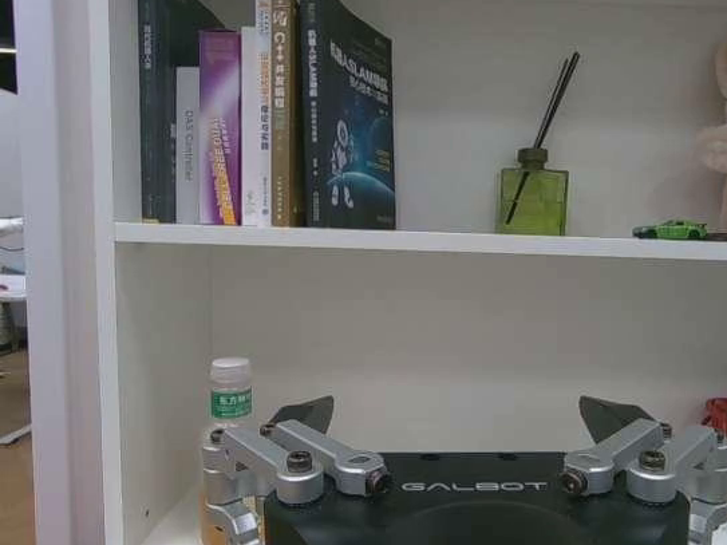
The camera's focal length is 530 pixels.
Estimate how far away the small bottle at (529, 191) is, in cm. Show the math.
Physical size ≈ 9.0 cm
Endpoints: (500, 189), (567, 194)
Size in pixels = √((567 - 500)² + (194 - 189)²) = 67 px
Depth = focal length · physical size / size in pixels = 530 · 9.0 / 67 = 71.2 cm
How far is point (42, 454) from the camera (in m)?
0.673
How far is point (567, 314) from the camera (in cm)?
76.3
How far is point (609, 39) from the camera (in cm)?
72.2
